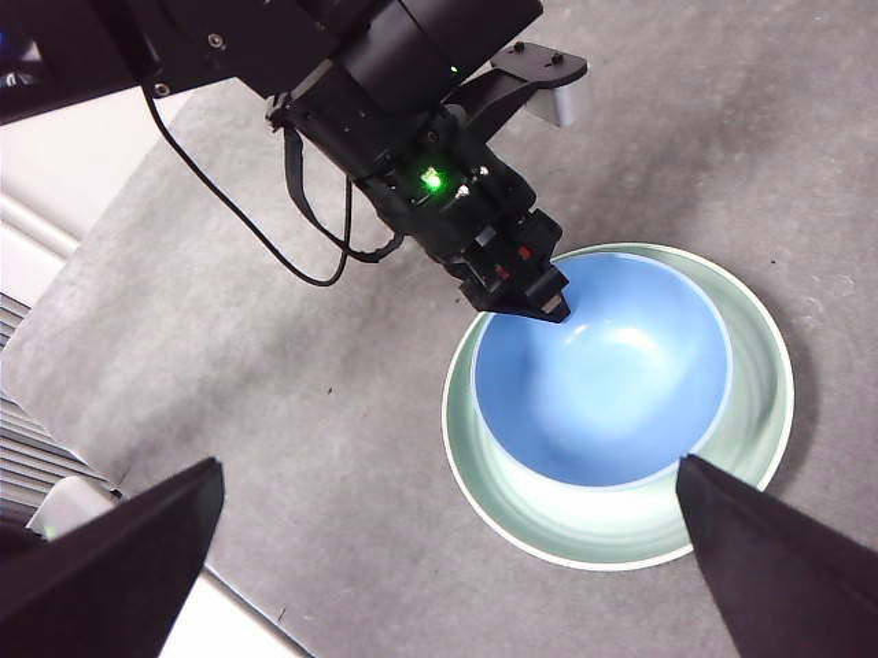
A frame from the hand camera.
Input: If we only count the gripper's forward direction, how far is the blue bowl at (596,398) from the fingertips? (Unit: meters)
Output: 0.226 meters forward.
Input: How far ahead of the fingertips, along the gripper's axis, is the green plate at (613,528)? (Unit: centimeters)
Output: 17.0 centimeters.
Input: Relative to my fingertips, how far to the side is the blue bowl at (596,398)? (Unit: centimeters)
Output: It comes to 8.7 centimeters right.
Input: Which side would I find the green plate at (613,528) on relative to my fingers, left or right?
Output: I'd say right.
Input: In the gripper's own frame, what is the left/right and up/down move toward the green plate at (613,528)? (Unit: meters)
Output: The gripper should go 0.088 meters right and 0.152 meters down.
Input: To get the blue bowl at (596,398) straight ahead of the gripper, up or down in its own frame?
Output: To aim directly at the blue bowl at (596,398), the end effector must shift, in its own frame, down.
